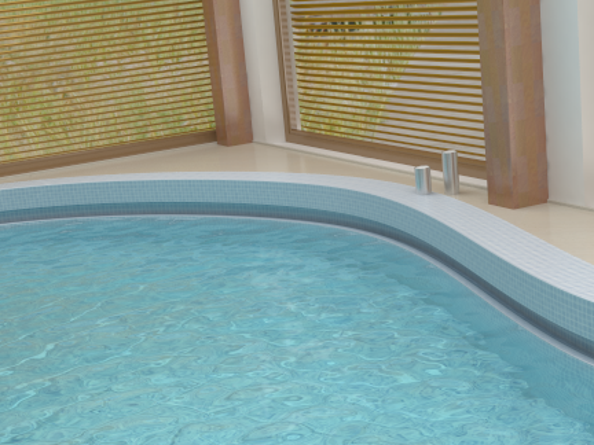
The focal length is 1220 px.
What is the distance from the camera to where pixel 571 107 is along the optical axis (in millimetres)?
8293

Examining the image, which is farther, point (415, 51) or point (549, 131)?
point (415, 51)

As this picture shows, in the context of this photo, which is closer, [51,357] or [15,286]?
[51,357]

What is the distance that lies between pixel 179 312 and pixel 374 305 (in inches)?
48.8

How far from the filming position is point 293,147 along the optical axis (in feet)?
40.8

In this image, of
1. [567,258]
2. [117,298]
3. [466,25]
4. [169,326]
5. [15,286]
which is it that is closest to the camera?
[567,258]

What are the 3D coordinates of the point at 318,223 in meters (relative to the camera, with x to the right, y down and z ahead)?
(0.17, 0.01, 9.92)

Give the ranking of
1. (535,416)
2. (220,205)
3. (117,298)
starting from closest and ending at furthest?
(535,416), (117,298), (220,205)

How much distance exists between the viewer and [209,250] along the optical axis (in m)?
9.34

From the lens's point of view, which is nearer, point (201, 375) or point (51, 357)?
point (201, 375)

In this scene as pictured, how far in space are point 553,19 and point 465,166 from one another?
1901 millimetres

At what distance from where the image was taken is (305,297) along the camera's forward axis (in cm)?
778

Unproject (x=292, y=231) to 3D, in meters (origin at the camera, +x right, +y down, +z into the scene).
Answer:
(-0.04, 0.07, 9.74)

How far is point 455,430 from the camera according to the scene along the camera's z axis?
17.7ft

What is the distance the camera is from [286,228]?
9.87 m

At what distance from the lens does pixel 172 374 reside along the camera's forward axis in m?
6.50

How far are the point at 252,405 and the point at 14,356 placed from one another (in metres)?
1.85

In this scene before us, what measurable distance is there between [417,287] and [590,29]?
6.75ft

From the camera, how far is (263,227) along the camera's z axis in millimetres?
10004

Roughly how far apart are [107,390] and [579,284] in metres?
2.48

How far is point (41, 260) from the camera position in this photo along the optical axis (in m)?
9.56

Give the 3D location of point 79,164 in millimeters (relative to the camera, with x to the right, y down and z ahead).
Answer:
(-2297, -616, 12749)

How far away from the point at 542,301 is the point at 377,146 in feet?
16.0
